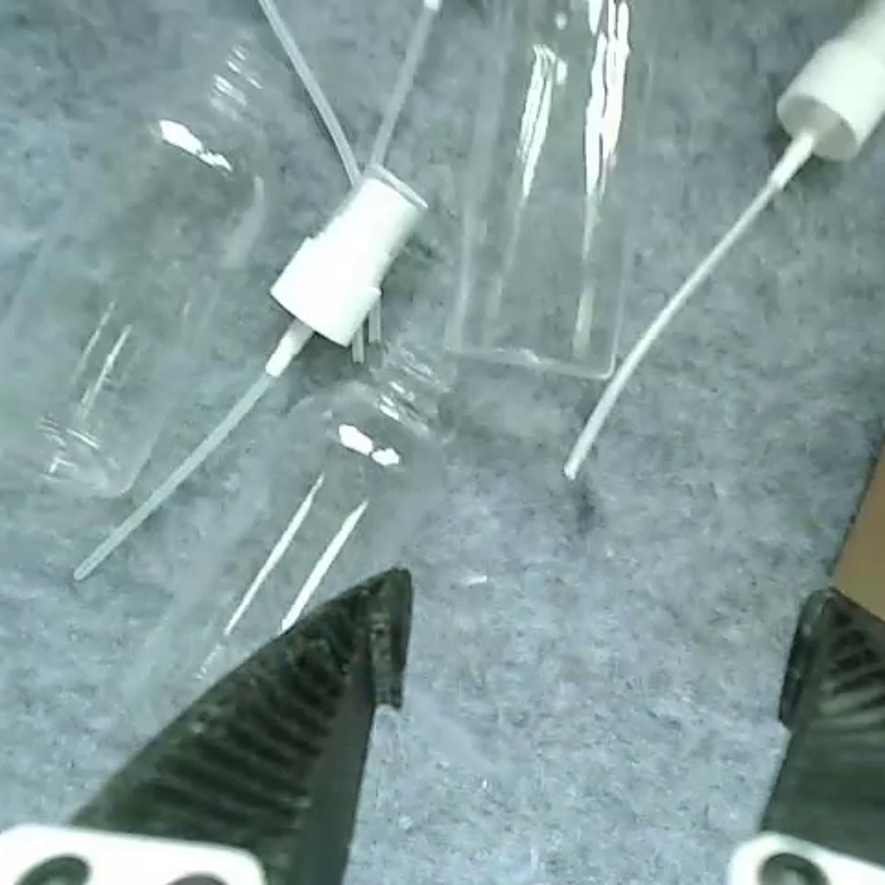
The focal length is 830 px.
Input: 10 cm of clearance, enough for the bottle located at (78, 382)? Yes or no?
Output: Yes.
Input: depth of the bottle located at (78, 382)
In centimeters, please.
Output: 22.5 cm.
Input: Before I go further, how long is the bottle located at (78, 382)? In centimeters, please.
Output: 12.7 cm.
